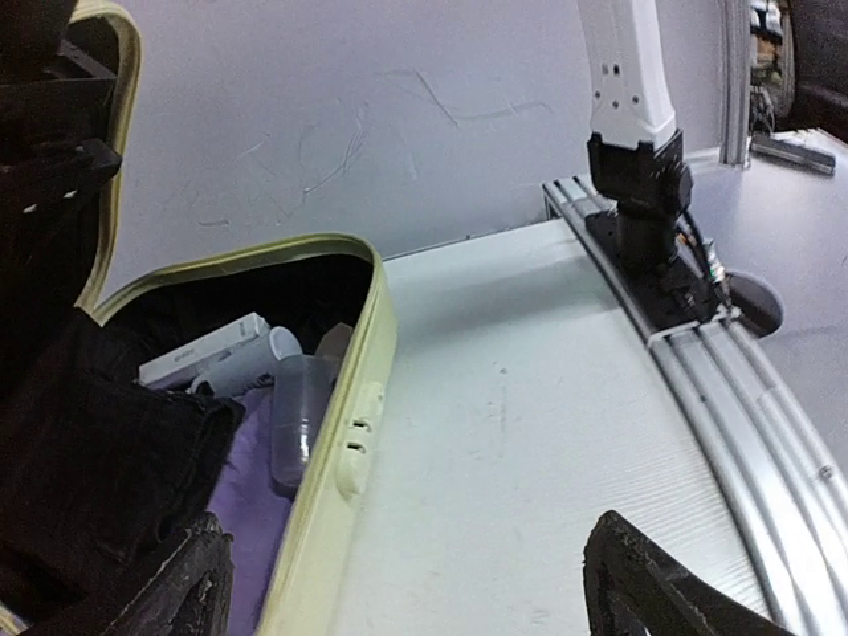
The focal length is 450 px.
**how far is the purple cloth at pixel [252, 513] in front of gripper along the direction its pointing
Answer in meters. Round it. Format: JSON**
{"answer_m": 0.15}

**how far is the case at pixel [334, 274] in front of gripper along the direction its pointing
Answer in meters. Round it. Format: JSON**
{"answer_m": 0.34}

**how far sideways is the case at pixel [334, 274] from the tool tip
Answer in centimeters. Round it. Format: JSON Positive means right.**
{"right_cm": -7}

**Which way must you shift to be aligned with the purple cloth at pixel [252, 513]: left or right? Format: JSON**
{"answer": "left"}

